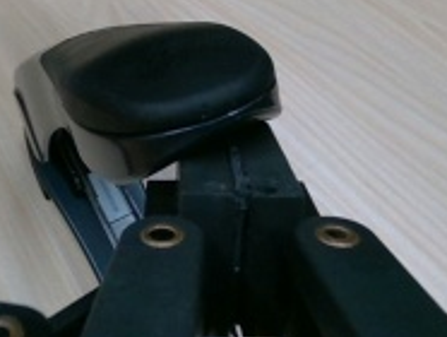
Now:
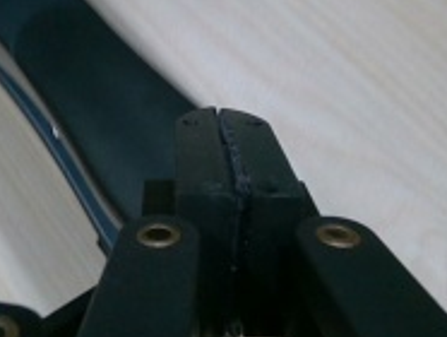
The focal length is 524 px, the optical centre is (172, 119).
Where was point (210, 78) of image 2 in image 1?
hidden
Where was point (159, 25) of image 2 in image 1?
hidden
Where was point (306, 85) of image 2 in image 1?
hidden
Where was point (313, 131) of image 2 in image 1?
hidden
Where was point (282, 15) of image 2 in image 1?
[356, 205]
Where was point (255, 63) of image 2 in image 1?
hidden
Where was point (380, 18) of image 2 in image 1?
out of view
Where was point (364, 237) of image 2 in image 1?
on the gripper
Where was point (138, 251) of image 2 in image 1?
on the gripper
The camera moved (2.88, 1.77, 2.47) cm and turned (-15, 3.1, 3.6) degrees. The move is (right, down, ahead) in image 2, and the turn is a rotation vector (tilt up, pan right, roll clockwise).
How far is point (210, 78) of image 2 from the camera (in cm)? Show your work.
In image 1: hidden, so can't triangulate
Depth by eye: about 24.9 cm
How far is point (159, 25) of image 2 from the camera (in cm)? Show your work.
In image 1: hidden, so can't triangulate
Depth by eye: about 26.1 cm
